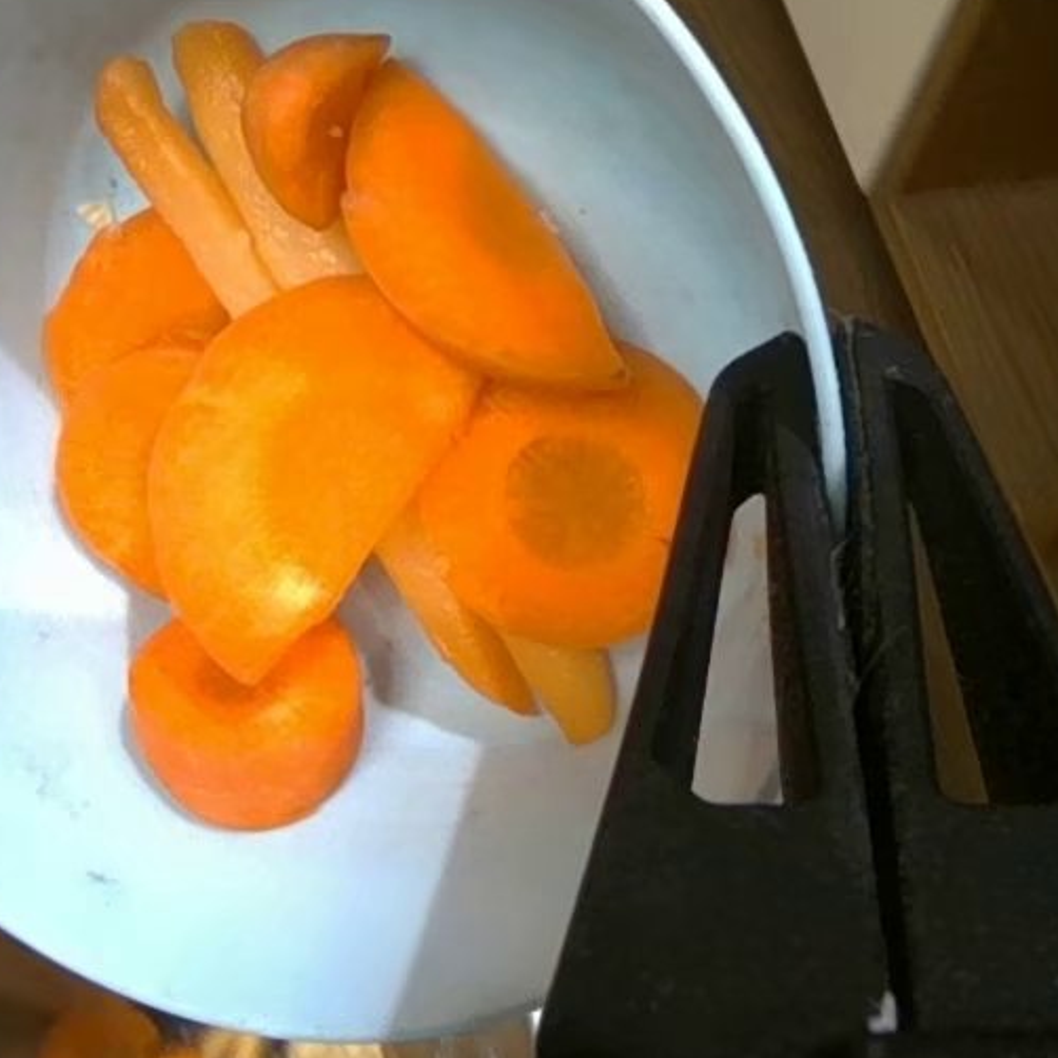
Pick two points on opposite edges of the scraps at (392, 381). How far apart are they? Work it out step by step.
Actual size: about 7.2 cm
Edge pixels: (53, 475), (605, 323)
Apparent size = sqrt((605 - 53)^2 + (475 - 323)^2) = 573 px
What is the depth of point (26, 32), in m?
0.149
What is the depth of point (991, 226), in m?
0.658
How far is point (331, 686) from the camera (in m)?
0.164
